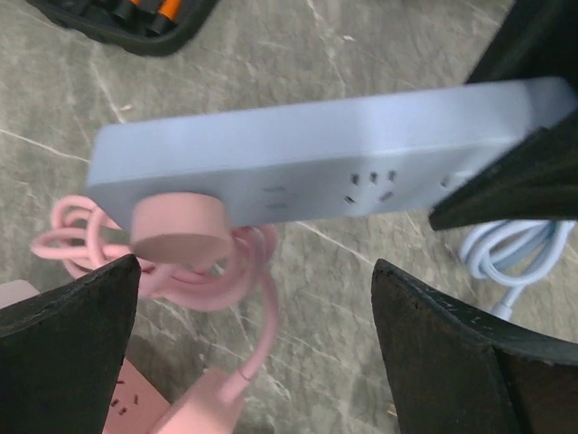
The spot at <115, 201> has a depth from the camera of 127 mm.
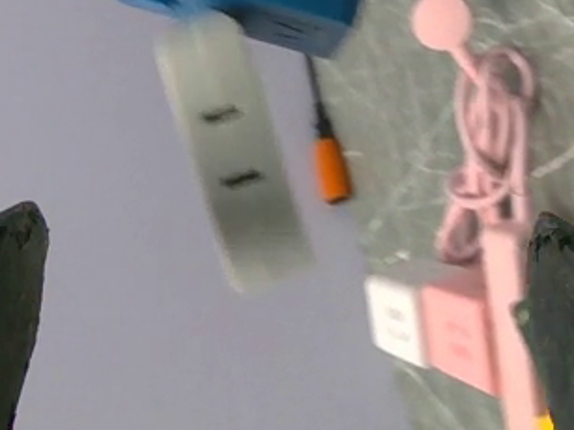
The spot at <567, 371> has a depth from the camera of 126 mm.
